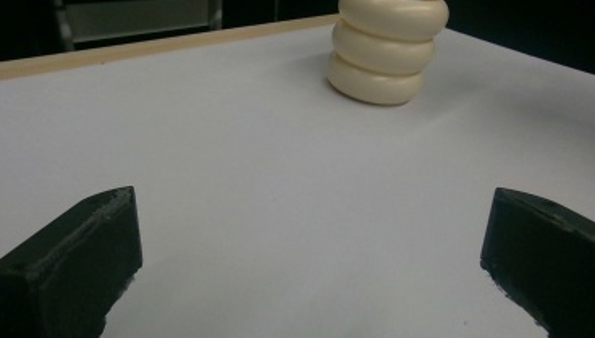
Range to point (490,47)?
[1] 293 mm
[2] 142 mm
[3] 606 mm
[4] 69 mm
3
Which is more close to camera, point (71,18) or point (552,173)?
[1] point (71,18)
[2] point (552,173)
2
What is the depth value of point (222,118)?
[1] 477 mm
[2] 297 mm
2
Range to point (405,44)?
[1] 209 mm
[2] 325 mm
2
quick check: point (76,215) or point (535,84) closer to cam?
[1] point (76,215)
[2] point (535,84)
1
